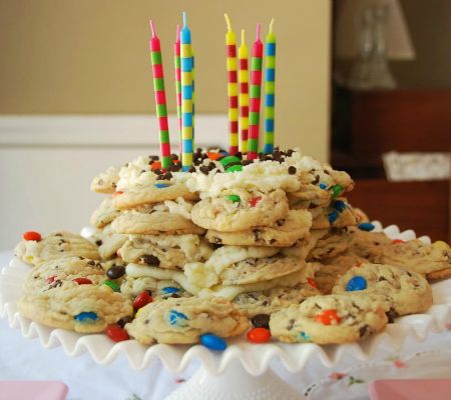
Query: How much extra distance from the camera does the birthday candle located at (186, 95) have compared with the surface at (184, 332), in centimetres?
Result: Just about 8.1 centimeters.
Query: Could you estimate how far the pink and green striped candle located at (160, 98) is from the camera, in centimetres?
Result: Estimated at 53.1 centimeters.
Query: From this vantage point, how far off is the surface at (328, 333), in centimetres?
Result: I'd estimate 43.5 centimeters.
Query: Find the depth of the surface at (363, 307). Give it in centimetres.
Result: Approximately 44.7 centimeters.
